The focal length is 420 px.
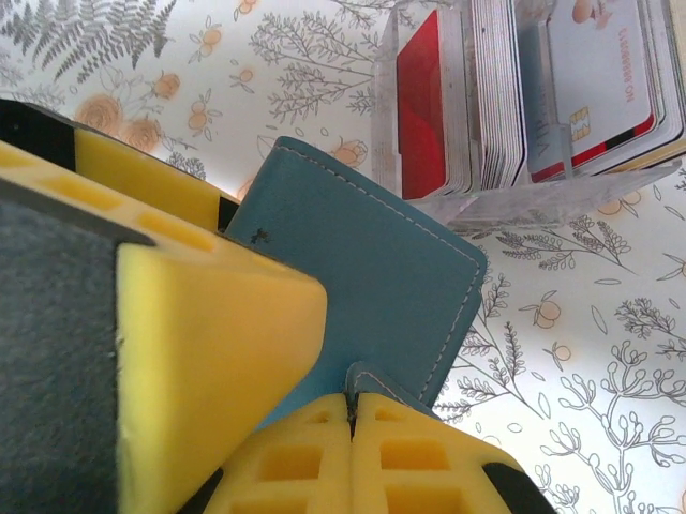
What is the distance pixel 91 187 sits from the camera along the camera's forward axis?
2.14 inches

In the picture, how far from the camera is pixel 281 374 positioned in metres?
0.068

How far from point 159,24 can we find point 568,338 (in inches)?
12.86

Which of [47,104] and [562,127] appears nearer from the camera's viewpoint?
[562,127]

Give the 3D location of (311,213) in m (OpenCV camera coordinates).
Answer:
(-0.008, -0.010, 0.098)

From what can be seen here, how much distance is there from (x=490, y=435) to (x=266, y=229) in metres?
0.160

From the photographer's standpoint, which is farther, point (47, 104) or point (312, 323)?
point (47, 104)

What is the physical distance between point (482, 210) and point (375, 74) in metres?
0.115

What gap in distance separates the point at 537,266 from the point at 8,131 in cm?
20.9

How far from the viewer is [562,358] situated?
0.195 metres

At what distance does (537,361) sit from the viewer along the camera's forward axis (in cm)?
19.7

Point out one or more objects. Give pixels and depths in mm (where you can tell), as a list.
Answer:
- card holder (375, 267): 103 mm
- clear plastic box (504, 198)

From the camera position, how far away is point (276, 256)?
3.81 inches

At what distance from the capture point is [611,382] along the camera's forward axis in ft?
0.619

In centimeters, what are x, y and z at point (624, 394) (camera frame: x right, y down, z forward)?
(12.6, 6.2, 18.7)

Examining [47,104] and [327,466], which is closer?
[327,466]

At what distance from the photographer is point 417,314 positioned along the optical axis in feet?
0.348

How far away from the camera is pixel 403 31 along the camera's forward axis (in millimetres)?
248
